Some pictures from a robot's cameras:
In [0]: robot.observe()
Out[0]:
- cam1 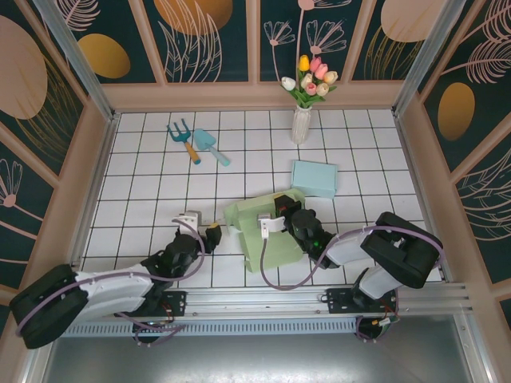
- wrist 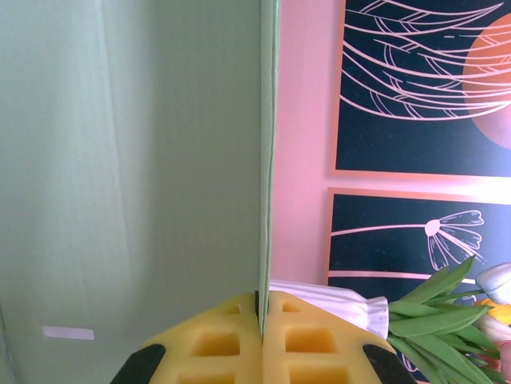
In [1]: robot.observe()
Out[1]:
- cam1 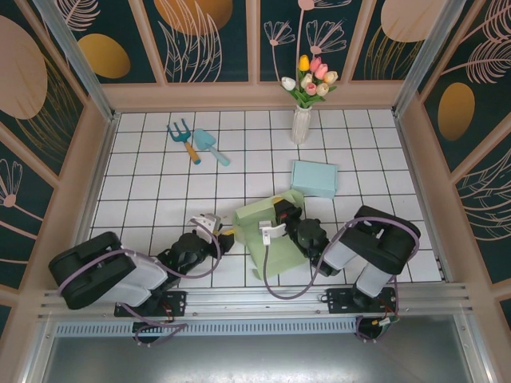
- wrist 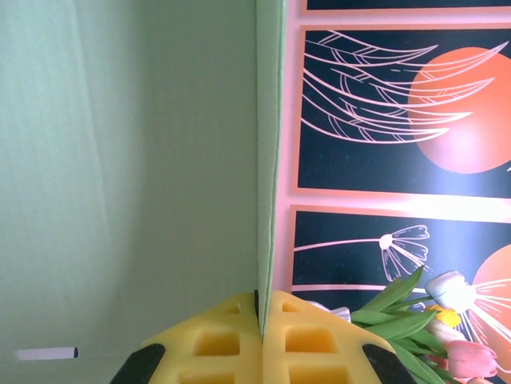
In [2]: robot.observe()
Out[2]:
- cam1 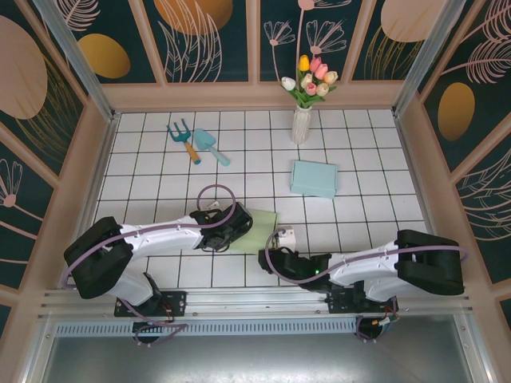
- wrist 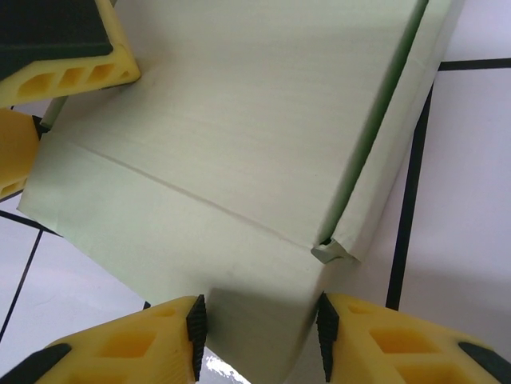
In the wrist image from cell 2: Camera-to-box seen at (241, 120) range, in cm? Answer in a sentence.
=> That's 10.4 cm.
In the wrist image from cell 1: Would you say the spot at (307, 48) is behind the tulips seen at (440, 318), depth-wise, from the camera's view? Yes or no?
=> Yes
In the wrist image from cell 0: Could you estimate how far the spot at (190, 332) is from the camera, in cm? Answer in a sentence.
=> That's 6.9 cm.
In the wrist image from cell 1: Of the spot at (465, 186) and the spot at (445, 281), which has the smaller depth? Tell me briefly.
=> the spot at (445, 281)
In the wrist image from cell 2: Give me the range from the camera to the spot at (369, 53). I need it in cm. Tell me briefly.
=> 9.4 cm, roughly.
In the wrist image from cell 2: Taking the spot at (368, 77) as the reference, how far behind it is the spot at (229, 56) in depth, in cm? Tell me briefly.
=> 2.2 cm farther.
